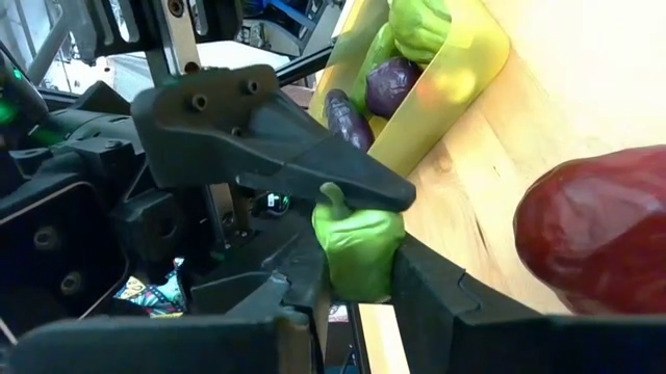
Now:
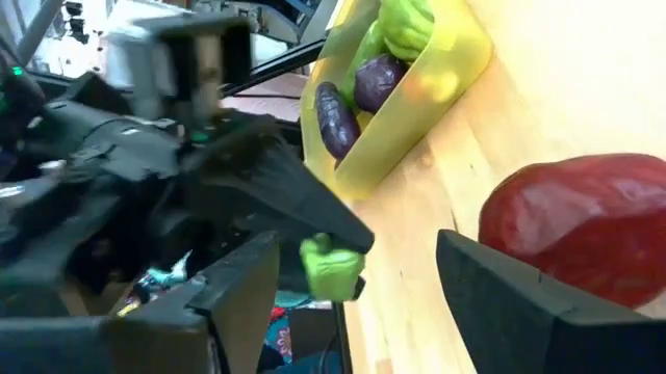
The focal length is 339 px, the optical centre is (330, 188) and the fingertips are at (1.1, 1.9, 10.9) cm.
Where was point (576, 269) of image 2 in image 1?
[635, 271]
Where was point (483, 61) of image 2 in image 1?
[501, 59]
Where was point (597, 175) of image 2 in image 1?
[651, 168]
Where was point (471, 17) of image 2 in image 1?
[489, 14]
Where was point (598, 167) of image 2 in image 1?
[650, 160]
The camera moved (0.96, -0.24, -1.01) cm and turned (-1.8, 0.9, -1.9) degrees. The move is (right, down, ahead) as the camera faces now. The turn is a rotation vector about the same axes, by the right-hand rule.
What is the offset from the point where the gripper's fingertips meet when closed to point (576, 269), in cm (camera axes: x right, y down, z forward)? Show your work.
Match in image 1: (635, 271)
Lens distortion: small
With the camera's turn undone = (635, 271) rotated by (1.8, -0.9, 1.9) degrees = (621, 268)
Parallax in x = 621 − 576 = 45 px
Pixels from centre = 621 − 330 = 291 px
Depth = (focal length × move right − pixels from centre × move ahead) ÷ parallax = (339 × 0.96 − 291 × (-1.01)) ÷ 45 = (325.44 − (-293.91)) ÷ 45 = 619.35 ÷ 45 = 13.8 cm
Right of the camera = (x − centre x) × depth ÷ focal length = (576 − 330) × 13.8 ÷ 339 = 10.0 cm
Down from the camera = (y − centre y) × depth ÷ focal length = (269 − 188) × 13.8 ÷ 339 = 3.3 cm
From the fingertips = (right, down, depth) − fingertips = (10.0, 3.3, 13.8) − (1.1, 1.9, 10.9) = (8.9, 1.4, 2.9) cm
Would the fingertips close on that exact spot? no
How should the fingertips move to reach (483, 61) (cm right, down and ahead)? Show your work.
Match in image 1: (501, 59)
Lens distortion: small
With the camera's turn undone = (501, 59) rotated by (1.8, -0.9, 1.9) degrees = (501, 53)
Parallax in x = 501 − 483 = 18 px
Pixels from centre = 501 − 330 = 171 px
Depth = (focal length × move right − pixels from centre × move ahead) ÷ parallax = (339 × 0.96 − 171 × (-1.01)) ÷ 18 = (325.44 − (-172.71)) ÷ 18 = 498.15 ÷ 18 = 27.7 cm
Right of the camera ≈ 12.6 cm
Down from the camera ≈ -10.5 cm
From the fingertips = (right, down, depth) − fingertips = (12.6, -10.5, 27.7) − (1.1, 1.9, 10.9) = (11.5, -12.4, 16.8) cm
Would the fingertips close on that exact spot? no
